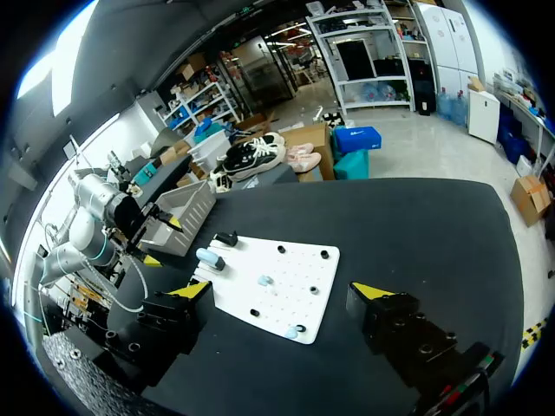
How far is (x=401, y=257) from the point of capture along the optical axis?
0.232 meters

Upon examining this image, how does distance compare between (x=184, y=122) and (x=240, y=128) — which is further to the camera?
(x=184, y=122)

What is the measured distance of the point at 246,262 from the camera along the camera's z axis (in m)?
0.340

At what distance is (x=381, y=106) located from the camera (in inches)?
92.45

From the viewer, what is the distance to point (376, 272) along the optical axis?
23.7cm

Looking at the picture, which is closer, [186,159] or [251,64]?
[186,159]

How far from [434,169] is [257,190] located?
162.9 centimetres

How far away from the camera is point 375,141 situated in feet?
3.667

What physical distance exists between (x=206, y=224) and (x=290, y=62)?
5831 mm

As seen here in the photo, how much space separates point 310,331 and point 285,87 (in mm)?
5350

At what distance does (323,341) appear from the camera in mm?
204

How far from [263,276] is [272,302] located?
45mm

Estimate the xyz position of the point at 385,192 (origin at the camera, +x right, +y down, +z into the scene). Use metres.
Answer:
(0.210, -0.050, 0.325)

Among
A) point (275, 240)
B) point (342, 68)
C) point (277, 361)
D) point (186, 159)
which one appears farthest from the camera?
point (342, 68)

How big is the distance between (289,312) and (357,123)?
8.706ft

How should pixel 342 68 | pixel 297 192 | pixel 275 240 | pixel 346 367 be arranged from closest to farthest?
pixel 346 367
pixel 275 240
pixel 297 192
pixel 342 68

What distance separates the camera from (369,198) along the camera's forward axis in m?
0.333

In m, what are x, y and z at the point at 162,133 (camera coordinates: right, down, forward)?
(-2.793, -1.994, 3.310)

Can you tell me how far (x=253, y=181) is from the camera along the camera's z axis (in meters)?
0.806

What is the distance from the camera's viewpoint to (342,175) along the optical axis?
1.159m

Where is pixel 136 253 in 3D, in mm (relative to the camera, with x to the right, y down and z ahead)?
(-293, 73, 281)

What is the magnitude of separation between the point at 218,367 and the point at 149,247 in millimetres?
513

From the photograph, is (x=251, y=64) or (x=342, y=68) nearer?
(x=342, y=68)
